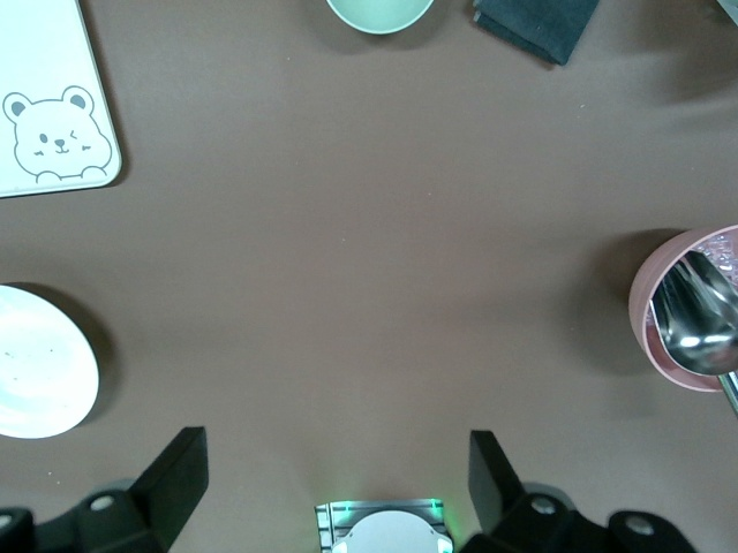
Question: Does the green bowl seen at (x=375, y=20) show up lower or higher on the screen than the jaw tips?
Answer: Higher.

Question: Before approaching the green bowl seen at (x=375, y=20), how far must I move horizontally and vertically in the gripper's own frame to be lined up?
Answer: Right: 1.7 centimeters / up: 28.9 centimeters.

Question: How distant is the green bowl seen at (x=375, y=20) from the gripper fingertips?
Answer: About 43.6 centimeters.

